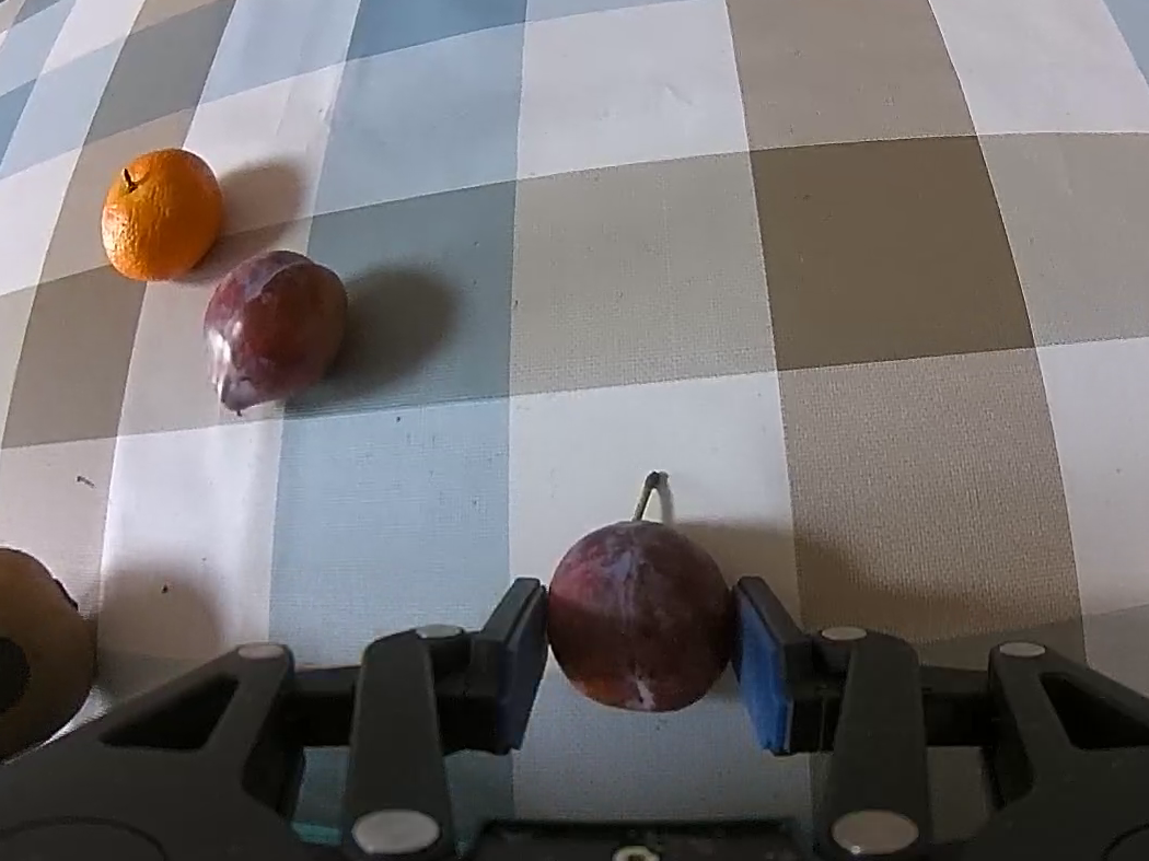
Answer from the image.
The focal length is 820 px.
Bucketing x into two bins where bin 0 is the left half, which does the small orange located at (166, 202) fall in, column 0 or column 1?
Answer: column 0
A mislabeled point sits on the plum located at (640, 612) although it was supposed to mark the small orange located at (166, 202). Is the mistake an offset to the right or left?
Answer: right
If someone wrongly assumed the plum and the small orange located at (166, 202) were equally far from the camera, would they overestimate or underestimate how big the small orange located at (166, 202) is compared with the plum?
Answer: underestimate
